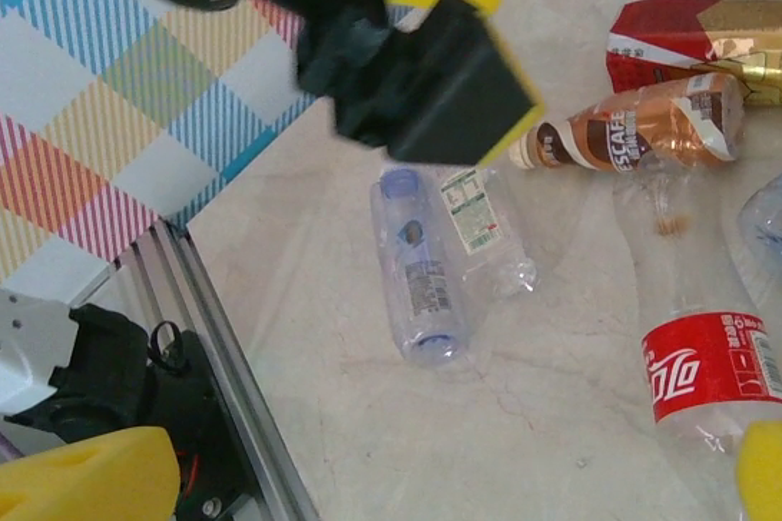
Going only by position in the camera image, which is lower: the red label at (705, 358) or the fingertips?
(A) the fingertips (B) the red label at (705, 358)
A

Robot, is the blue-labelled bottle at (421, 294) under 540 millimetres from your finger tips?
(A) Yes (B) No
A

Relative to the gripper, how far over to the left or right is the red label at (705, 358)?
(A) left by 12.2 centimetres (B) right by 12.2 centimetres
B

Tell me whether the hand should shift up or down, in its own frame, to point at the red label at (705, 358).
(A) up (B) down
B

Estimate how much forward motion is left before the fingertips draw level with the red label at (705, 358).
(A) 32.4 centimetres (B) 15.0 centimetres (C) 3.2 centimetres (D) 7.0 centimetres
B

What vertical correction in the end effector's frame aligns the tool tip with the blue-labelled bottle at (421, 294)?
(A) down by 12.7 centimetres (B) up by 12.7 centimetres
A

